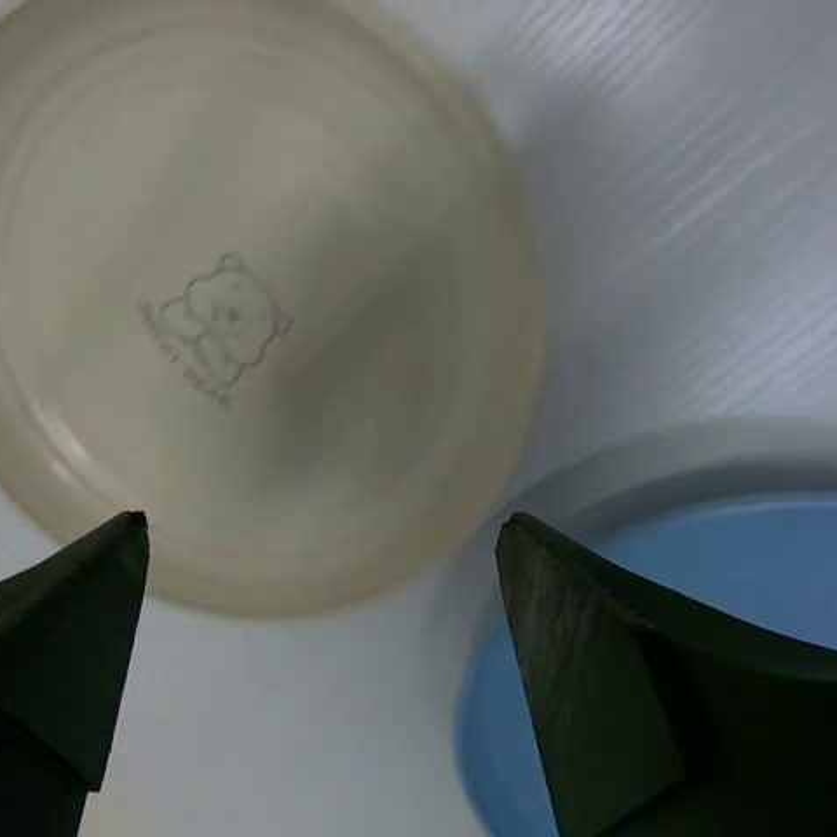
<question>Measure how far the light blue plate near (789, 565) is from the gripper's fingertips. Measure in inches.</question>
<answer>5.7 inches</answer>
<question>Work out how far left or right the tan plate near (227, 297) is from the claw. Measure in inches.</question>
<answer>left by 1.2 inches</answer>
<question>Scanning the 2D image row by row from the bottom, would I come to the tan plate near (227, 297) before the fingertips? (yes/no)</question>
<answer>no</answer>
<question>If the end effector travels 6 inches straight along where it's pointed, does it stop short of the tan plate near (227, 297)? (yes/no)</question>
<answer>no</answer>
